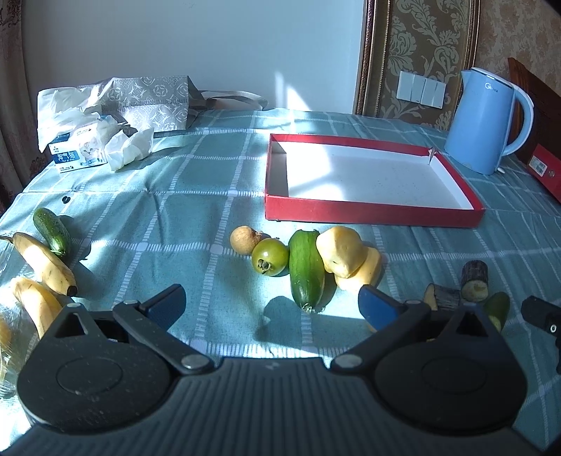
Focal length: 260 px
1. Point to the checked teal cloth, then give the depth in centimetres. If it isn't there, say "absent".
(x=175, y=210), 31 centimeters
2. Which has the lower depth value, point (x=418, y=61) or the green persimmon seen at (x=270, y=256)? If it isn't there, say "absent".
The green persimmon seen at (x=270, y=256).
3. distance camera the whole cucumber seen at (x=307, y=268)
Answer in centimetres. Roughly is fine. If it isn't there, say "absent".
22 centimeters.
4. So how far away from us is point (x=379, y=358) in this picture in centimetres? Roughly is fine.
6 centimeters.
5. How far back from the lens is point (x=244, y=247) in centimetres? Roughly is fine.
25 centimeters.
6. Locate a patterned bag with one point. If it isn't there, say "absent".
(x=140, y=102)
